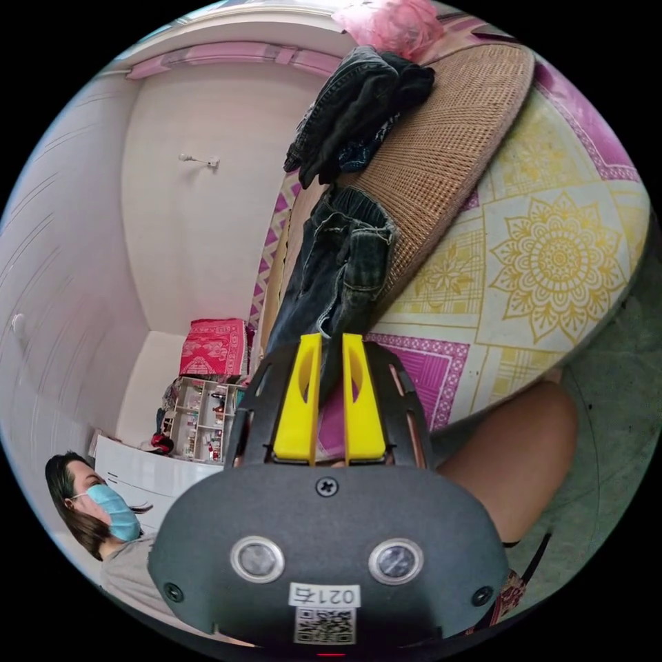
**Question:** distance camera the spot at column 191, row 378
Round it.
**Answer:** Around 326cm

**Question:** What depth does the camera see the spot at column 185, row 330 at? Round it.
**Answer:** Around 384cm

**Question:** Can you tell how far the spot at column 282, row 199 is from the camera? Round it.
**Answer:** Around 219cm

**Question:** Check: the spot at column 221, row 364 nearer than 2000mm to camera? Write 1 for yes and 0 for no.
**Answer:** 0

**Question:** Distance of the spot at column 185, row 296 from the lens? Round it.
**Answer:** Around 313cm

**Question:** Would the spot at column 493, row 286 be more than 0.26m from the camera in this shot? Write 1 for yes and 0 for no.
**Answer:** 0

